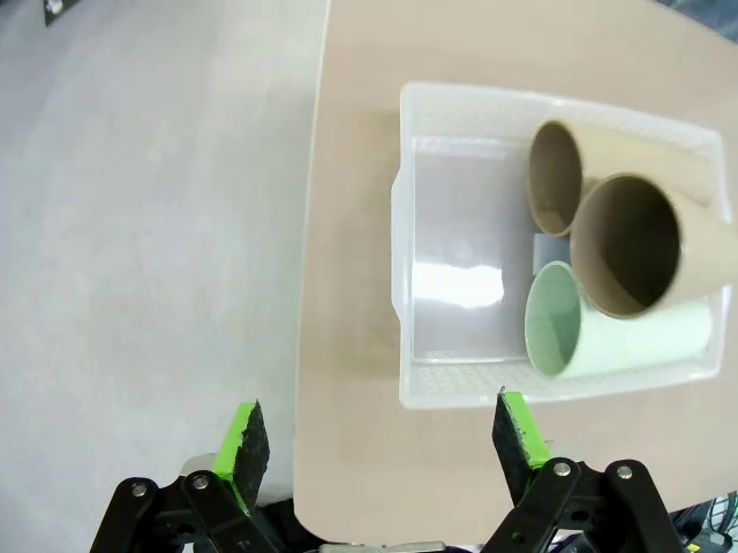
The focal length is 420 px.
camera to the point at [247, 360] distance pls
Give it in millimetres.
It's about 1192 millimetres away.
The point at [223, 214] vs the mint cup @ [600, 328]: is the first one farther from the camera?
Yes.
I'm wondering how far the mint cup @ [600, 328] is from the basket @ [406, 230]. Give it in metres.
It's about 0.151 metres.
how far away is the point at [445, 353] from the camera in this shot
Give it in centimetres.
About 34.2 centimetres.
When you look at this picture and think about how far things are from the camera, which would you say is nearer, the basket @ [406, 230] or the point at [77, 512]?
The basket @ [406, 230], I think.
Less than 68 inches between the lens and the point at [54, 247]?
Yes.
